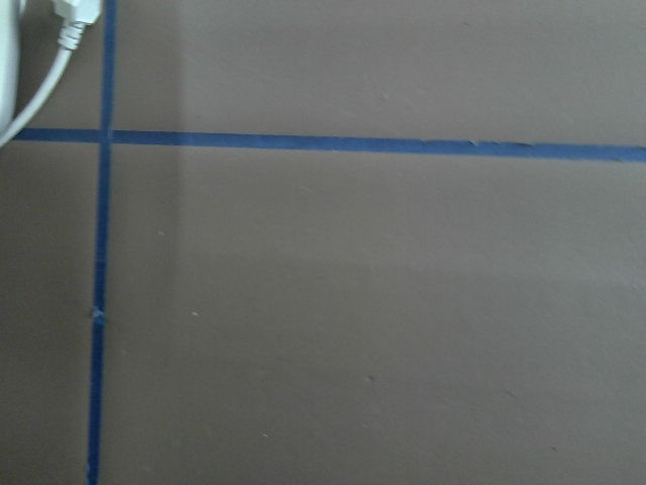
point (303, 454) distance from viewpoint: 33.2 cm.
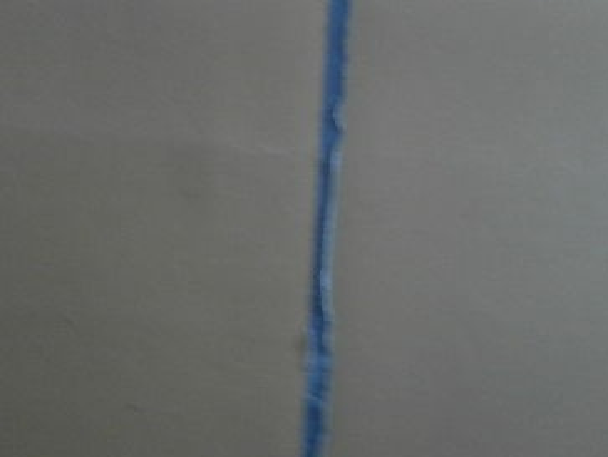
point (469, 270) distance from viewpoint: 31.8 cm.
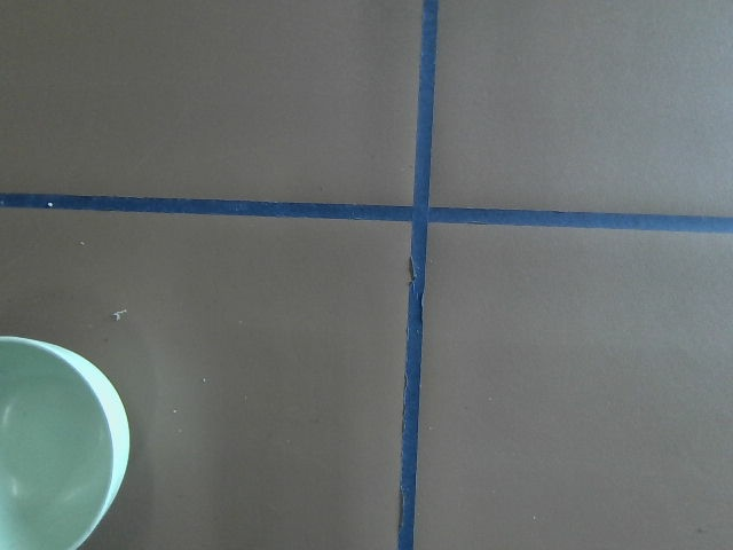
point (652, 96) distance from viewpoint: 33.9 cm.
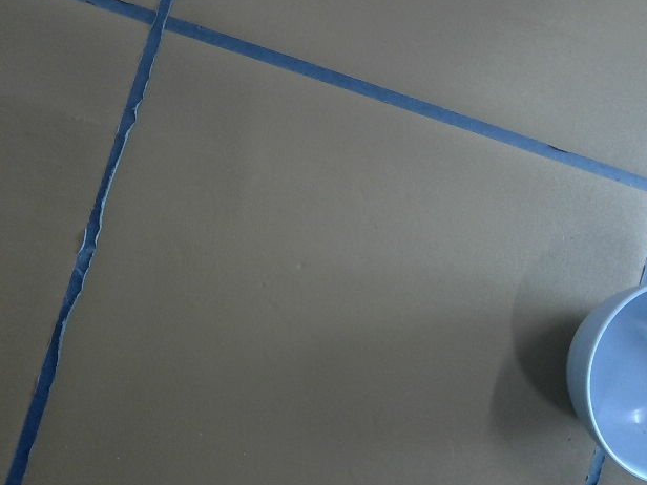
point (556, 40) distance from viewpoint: 37.2 cm.
